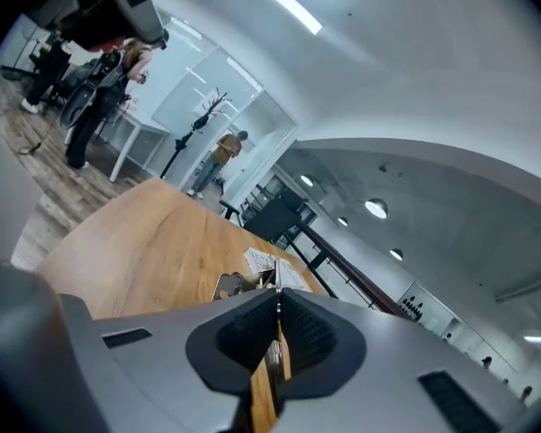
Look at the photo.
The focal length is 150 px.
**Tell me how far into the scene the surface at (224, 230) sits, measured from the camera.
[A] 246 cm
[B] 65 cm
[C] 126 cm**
B

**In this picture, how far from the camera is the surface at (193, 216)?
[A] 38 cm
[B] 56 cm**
B

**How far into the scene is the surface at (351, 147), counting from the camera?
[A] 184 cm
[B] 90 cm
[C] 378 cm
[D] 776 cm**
A

